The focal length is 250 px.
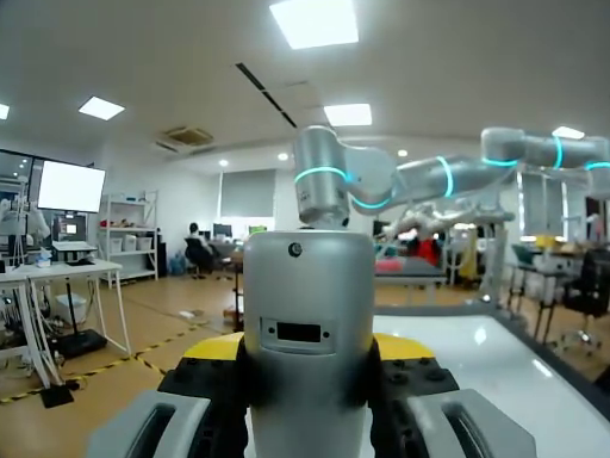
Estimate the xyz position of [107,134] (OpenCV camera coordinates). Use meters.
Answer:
(-3.438, -1.624, 3.158)

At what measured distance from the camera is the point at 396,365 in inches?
2.97

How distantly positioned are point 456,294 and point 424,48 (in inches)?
128.87

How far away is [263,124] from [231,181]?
7.642 ft

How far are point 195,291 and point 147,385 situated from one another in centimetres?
261.2

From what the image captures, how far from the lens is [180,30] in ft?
4.713

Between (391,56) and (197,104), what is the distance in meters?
2.416

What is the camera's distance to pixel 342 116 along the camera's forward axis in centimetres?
325.6

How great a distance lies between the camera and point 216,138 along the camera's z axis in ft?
13.552

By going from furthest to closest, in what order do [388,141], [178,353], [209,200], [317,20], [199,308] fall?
[209,200]
[388,141]
[199,308]
[178,353]
[317,20]

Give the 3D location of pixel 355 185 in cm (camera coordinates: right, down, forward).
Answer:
(10.2, -8.8, 49.8)

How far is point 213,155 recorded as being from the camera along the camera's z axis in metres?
4.653

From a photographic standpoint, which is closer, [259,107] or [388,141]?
[259,107]

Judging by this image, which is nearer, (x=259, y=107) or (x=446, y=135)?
(x=259, y=107)

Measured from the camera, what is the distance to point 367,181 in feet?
1.631

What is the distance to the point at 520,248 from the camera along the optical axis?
6.180 feet

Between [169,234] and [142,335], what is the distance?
337.5cm

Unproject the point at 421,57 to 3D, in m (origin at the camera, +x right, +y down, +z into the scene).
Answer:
(1.090, -1.630, 1.808)

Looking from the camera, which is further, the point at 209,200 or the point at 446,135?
the point at 209,200

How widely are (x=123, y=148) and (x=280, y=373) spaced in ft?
17.422

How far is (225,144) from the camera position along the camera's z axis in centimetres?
448.6

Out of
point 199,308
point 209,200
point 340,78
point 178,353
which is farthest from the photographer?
point 209,200

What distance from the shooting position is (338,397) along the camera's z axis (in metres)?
0.076
